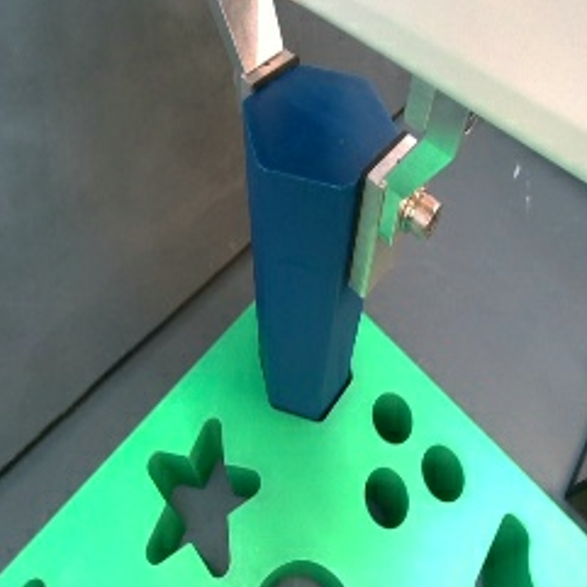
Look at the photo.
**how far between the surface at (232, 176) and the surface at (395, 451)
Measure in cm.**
Straight line: 19.0 cm.

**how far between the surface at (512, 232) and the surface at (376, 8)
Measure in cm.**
Straight line: 31.3 cm.

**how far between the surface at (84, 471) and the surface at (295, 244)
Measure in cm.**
Straight line: 19.4 cm.

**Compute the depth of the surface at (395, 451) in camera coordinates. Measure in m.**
That's 0.195 m.

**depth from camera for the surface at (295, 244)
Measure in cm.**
Around 12.4 cm.

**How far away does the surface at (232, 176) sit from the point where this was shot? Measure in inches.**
Roughly 11.6 in from the viewpoint.

